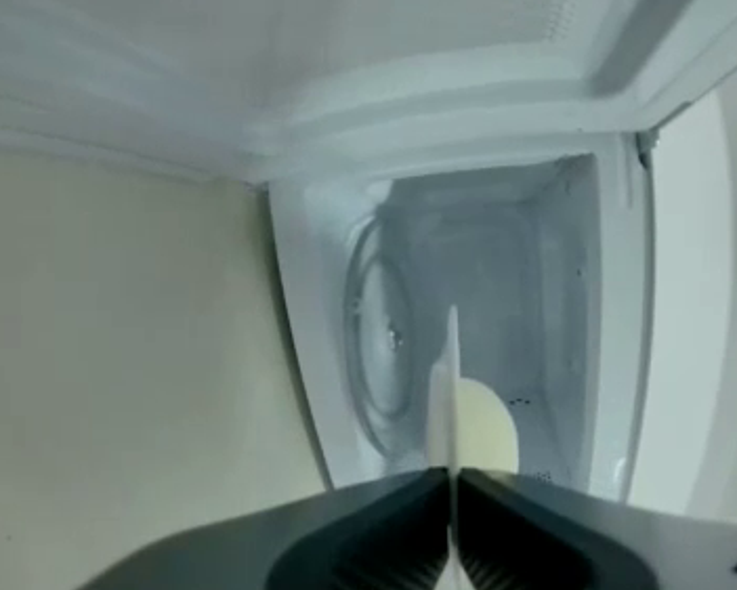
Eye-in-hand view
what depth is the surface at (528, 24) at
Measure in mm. 77 millimetres
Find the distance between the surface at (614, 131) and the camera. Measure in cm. 12.2 centimetres
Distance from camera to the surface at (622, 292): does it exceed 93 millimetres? yep
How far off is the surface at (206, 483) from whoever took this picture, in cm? 17.7 centimetres
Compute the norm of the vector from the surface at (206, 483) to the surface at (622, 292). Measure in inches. 10.9 inches
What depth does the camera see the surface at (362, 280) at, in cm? 28.0 centimetres
